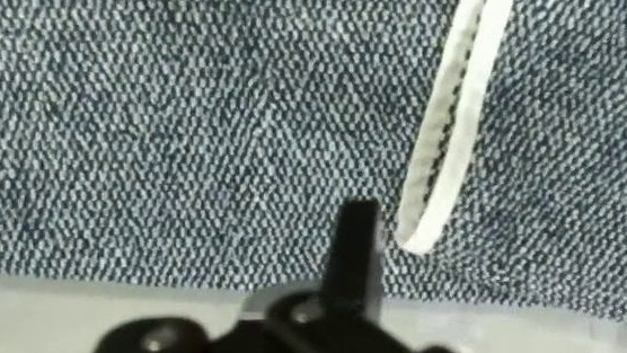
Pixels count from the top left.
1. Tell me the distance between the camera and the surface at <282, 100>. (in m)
About 0.273 meters
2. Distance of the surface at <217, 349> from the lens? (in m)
About 0.119 meters
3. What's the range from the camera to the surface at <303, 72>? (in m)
About 0.267 meters
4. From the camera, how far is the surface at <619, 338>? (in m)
About 0.312 meters
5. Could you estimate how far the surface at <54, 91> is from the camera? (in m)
About 0.282 meters
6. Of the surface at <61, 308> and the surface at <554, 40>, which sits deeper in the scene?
The surface at <61, 308>
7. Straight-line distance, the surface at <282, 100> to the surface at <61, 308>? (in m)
About 0.125 meters
